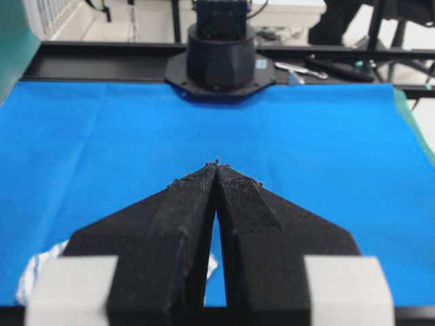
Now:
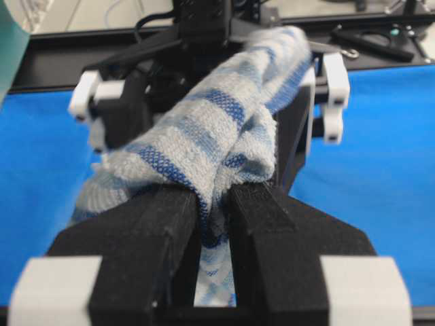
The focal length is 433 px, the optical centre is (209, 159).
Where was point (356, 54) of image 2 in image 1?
[325, 76]
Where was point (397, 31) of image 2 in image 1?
[361, 63]
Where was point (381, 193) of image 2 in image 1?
[339, 167]
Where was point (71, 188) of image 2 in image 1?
[72, 150]
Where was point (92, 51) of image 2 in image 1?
[96, 58]
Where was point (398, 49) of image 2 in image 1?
[361, 74]
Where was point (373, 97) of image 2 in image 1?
[337, 104]
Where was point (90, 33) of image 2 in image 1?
[96, 44]
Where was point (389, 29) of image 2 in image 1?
[355, 61]
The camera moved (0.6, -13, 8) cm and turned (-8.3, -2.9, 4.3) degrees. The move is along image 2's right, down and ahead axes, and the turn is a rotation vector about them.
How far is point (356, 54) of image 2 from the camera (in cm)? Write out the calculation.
Same point in image 1: (325, 76)
Lens distortion: small
With the camera's turn undone = (325, 76) rotated by (8.3, 2.9, -4.3) degrees = (345, -3)
Shift in y = -3 - 54 = -57 px
Pixels from centre = -3 - 159 = -162 px
Depth = (focal length * move down - pixels from centre * move ahead) / shift = (433 * (-13) - (-162) * 8) / (-57) = (-5629 - (-1296)) / (-57) = -4333 / (-57) = 76.0 cm
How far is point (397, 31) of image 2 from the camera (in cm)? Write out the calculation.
Same point in image 1: (361, 63)
Lens distortion: small
With the camera's turn undone = (361, 63) rotated by (8.3, 2.9, -4.3) degrees = (383, -21)
Shift in y = -21 - 31 = -52 px
Pixels from centre = -21 - 159 = -180 px
Depth = (focal length * move down - pixels from centre * move ahead) / shift = (433 * (-13) - (-180) * 8) / (-52) = (-5629 - (-1440)) / (-52) = -4189 / (-52) = 80.6 cm
